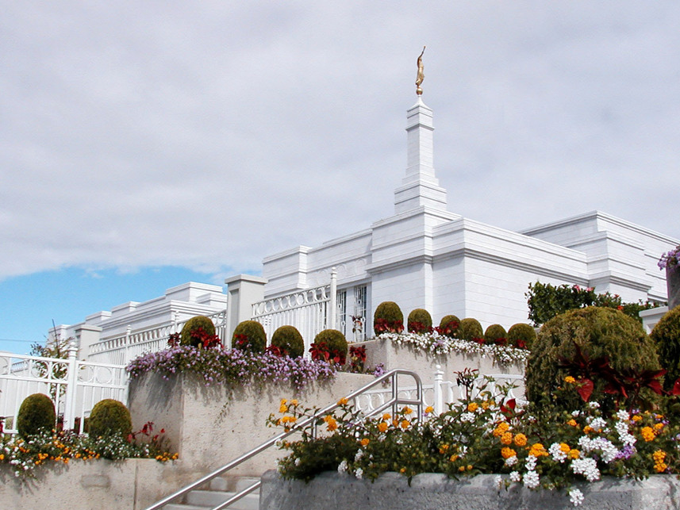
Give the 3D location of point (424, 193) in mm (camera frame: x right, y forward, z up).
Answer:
(2201, 19517, 1596)

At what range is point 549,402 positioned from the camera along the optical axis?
5.58 meters

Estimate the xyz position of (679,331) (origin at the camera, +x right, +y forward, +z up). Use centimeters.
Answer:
(313, 682, -70)

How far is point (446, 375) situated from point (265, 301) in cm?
328

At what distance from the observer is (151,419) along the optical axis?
8918mm

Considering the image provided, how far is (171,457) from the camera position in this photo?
847 cm

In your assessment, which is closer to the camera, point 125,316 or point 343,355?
point 343,355

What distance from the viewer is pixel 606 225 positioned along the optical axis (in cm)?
2197

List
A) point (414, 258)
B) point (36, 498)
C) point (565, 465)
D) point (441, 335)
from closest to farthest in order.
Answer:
point (565, 465) < point (36, 498) < point (441, 335) < point (414, 258)

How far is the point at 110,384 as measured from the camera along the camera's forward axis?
1042cm

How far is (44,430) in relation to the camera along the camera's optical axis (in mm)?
8102

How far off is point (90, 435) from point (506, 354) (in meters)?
6.99

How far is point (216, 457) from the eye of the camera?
868 cm

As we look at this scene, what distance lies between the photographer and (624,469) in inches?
151

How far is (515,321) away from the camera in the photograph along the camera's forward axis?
17.9 meters

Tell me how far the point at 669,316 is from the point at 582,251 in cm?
1500

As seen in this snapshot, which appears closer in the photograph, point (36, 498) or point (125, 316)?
point (36, 498)

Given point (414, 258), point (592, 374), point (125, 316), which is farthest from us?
point (125, 316)

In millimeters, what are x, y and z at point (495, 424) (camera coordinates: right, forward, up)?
(993, 4734, -1085)

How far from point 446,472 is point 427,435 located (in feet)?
1.50

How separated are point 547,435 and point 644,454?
0.58 meters

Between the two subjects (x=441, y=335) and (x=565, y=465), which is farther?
(x=441, y=335)

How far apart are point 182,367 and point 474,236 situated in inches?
409
